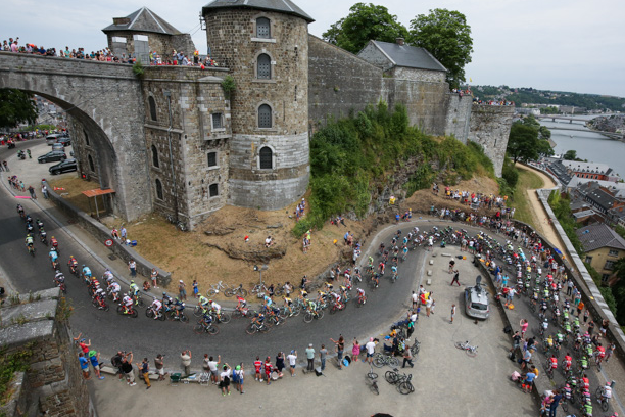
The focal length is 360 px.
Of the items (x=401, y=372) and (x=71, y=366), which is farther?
(x=401, y=372)

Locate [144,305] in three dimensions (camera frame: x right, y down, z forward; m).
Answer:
(-8.13, 4.65, 18.31)

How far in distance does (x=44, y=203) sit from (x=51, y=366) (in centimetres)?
2544

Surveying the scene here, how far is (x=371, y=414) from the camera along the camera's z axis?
13331 mm

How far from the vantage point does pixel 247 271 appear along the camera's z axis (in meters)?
21.0

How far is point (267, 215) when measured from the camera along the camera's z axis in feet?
79.2

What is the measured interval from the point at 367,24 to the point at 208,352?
38899 mm

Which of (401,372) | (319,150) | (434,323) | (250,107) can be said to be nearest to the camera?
(401,372)

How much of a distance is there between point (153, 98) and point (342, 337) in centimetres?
1739

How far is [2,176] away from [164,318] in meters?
27.3

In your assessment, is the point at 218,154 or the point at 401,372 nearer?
the point at 401,372

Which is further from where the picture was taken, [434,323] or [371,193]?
[371,193]

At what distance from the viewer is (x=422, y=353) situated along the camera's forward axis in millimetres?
16671

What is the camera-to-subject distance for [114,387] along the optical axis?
44.9ft

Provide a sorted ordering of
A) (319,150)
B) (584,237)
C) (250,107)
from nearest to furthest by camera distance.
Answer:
(250,107) → (319,150) → (584,237)

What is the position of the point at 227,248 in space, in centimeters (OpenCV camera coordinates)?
(-500, 234, 2187)

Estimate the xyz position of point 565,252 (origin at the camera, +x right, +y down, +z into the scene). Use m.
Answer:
(22.20, 3.87, 31.17)

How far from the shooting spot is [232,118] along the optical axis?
23004mm

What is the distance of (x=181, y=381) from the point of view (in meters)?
14.1

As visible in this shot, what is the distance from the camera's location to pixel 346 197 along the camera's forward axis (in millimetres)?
28036

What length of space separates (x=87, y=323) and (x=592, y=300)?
26.8 metres

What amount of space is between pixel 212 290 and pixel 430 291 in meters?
12.5

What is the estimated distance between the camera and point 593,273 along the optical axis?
113 feet
